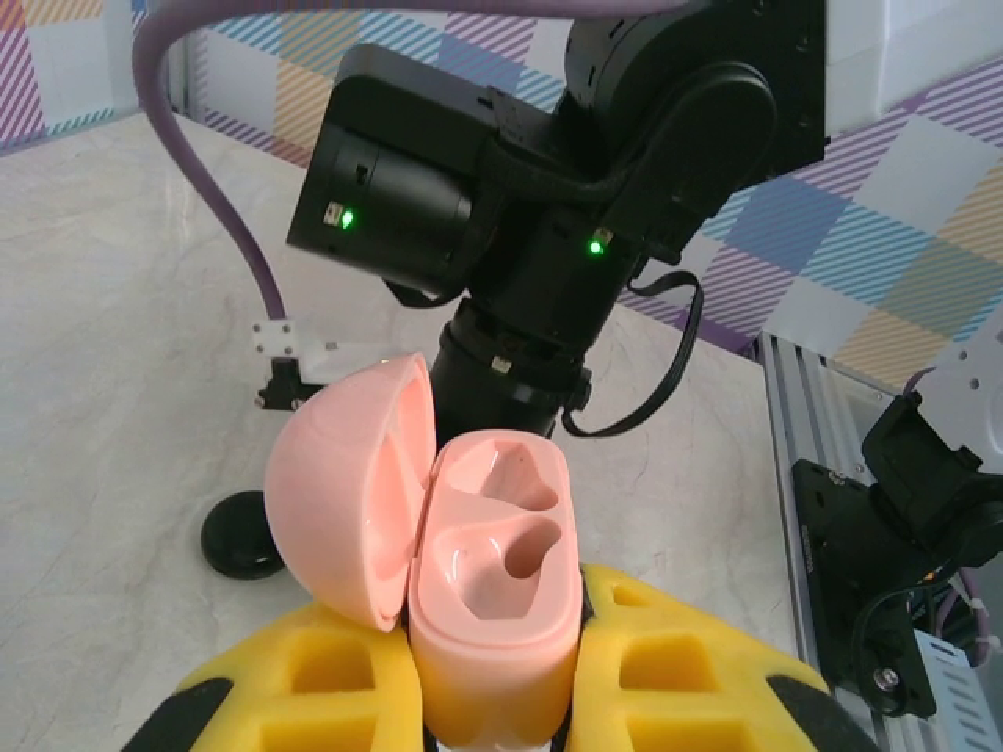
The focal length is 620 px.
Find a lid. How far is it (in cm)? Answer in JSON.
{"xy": [350, 462], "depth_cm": 6.6}
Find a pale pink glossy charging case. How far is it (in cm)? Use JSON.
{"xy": [467, 536], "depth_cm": 7.8}
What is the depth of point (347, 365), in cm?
27.3
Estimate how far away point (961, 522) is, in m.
0.352
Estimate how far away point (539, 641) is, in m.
0.063
